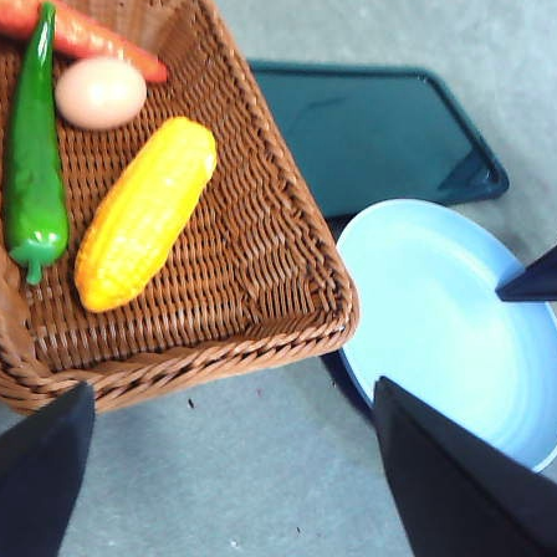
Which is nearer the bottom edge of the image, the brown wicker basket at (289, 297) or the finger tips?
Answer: The finger tips
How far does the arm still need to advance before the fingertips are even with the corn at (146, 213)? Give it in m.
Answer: 0.19
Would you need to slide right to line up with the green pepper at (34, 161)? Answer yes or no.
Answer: No
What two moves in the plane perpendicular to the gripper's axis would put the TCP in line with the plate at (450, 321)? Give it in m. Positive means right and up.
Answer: (+0.16, -0.12)
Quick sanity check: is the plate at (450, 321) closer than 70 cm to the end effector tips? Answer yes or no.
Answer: Yes
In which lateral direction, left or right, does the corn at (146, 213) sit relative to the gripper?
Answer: left
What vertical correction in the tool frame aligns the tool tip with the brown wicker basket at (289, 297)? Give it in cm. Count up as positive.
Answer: -7
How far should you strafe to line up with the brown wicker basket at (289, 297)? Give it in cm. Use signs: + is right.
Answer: +3
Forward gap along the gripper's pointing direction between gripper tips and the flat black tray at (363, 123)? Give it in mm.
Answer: 423
